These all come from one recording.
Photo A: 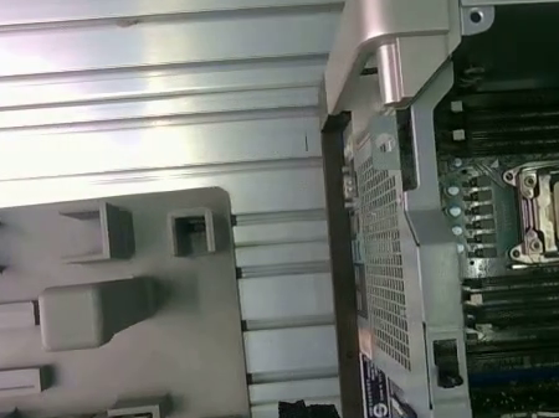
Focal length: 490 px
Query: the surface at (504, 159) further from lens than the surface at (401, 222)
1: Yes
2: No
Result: 1
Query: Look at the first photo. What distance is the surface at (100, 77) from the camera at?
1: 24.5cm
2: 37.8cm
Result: 2
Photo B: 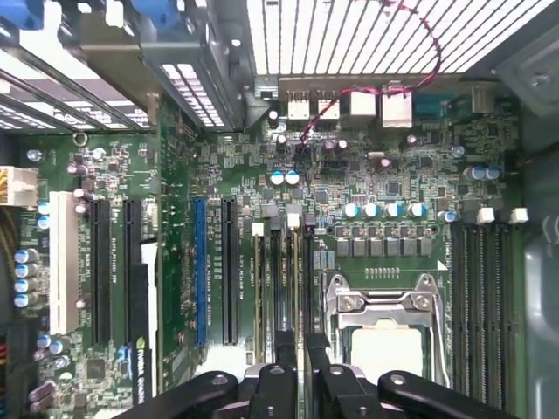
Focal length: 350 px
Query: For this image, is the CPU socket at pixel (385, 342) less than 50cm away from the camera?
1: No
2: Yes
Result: 2
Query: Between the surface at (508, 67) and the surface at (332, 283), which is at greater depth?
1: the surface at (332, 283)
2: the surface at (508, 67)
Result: 1
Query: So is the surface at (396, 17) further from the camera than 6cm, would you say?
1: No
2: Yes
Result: 2
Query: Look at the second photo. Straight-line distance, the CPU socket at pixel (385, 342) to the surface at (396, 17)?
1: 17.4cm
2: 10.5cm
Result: 1
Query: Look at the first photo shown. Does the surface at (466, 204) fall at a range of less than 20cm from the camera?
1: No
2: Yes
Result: 1
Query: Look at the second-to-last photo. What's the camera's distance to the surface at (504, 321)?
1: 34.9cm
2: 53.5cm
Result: 1
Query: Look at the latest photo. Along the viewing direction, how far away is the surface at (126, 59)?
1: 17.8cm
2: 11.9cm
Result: 2
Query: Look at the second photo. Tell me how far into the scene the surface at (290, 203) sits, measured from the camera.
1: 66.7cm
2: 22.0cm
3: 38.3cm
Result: 2
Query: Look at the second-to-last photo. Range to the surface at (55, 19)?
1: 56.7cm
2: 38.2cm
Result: 2
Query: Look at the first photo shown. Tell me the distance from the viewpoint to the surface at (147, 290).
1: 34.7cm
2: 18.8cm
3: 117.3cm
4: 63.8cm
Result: 1
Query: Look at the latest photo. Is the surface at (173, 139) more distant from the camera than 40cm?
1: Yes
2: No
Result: 2
